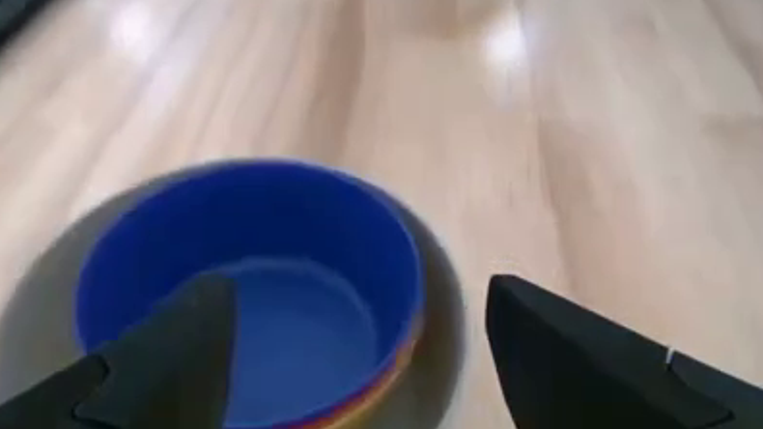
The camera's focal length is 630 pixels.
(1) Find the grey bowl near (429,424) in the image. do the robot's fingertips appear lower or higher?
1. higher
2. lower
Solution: 1
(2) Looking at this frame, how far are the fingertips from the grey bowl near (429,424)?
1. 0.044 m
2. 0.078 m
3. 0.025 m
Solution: 2
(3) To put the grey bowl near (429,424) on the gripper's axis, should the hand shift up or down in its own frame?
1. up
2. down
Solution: 2
